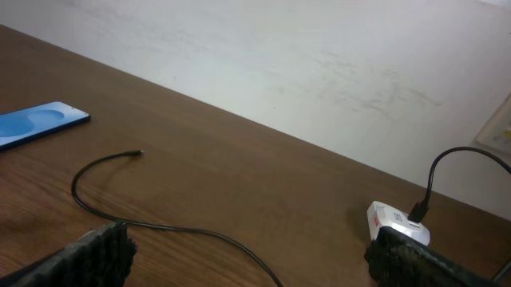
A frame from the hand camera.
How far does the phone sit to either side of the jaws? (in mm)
335 mm left to line up with the phone.
